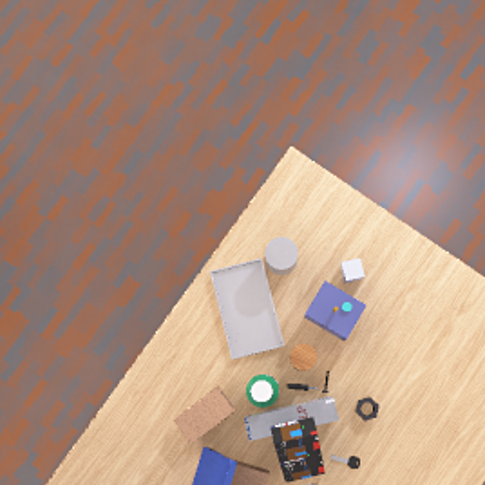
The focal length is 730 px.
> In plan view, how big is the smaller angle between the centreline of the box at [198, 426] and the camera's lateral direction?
roughly 36°
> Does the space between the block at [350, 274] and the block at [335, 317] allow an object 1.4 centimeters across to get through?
yes
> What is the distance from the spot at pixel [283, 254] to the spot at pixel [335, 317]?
roughly 12.4 centimeters
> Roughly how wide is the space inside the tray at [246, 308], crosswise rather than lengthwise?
roughly 7.9 centimeters
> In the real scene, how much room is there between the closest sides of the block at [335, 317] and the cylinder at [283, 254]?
roughly 5.2 centimeters
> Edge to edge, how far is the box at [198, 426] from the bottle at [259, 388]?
roughly 2.9 centimeters
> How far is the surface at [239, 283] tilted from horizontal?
roughly 0°
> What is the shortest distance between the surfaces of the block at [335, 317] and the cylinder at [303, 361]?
roughly 3.7 centimeters
